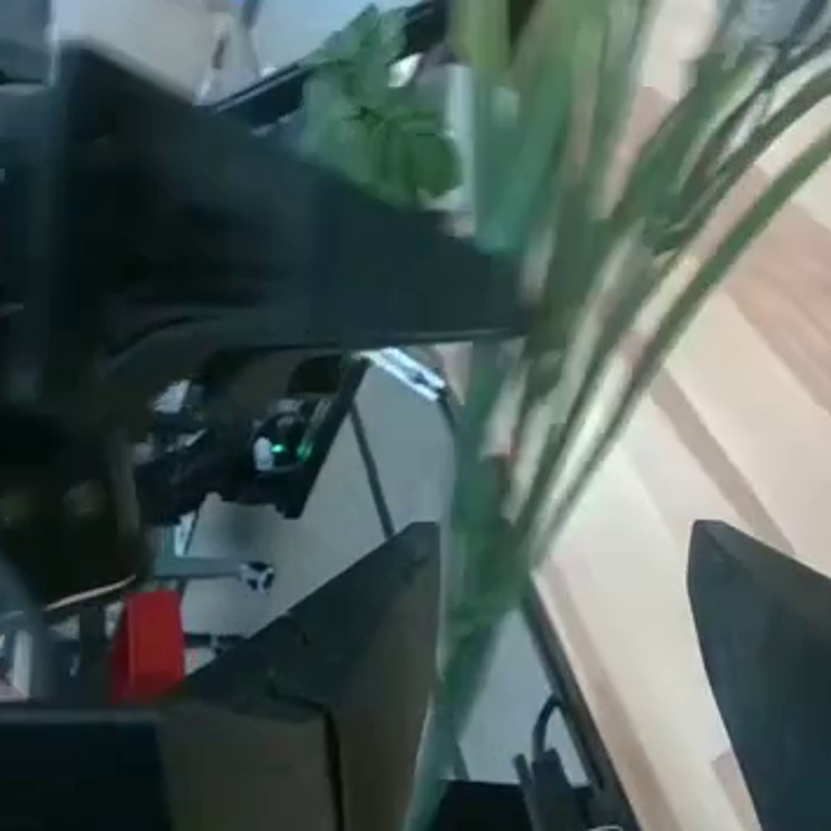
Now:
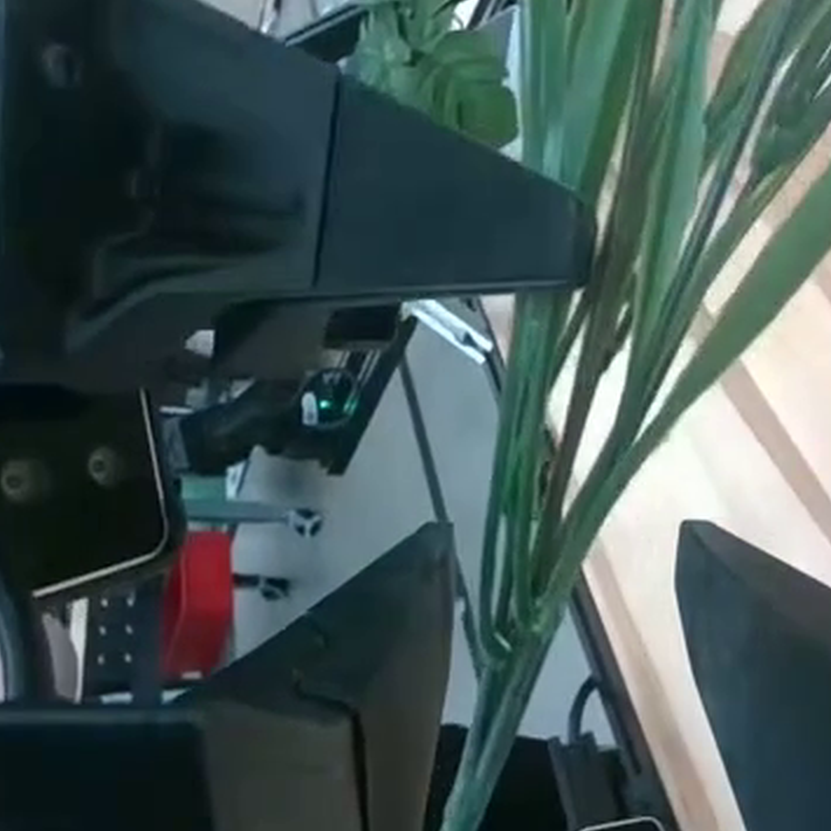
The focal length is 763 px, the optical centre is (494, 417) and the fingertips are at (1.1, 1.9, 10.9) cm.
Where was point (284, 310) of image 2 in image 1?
[266, 356]
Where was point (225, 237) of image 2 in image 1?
[230, 291]
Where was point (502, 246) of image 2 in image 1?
[456, 304]
